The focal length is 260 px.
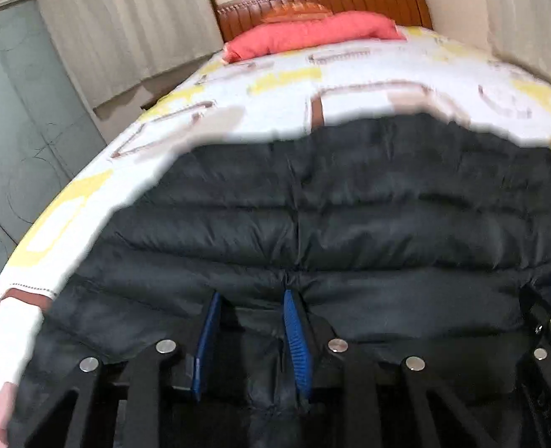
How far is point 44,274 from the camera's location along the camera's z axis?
8.92 inches

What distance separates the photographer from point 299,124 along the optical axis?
331 millimetres

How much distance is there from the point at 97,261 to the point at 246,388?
115mm

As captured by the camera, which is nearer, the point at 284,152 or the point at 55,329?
the point at 55,329

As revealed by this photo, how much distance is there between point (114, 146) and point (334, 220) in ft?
2.025

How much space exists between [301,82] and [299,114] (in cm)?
19.1

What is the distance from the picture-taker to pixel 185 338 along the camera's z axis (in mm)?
71

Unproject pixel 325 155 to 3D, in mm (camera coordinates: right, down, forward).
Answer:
(32, -43, 156)

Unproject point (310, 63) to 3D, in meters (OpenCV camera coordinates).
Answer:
(0.110, -0.467, 0.641)

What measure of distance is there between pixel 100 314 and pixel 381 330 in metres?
0.135

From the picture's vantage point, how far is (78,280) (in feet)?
0.400

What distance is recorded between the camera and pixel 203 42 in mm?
1260

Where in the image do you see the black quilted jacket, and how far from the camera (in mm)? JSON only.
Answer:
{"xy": [337, 215], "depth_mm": 120}

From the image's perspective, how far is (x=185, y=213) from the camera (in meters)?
0.141

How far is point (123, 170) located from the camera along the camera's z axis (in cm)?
37.8

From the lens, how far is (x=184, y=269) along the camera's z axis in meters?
0.119

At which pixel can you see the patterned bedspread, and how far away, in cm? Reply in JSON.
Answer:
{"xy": [379, 81], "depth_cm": 42.0}

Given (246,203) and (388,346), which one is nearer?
(388,346)

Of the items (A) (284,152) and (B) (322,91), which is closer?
(A) (284,152)
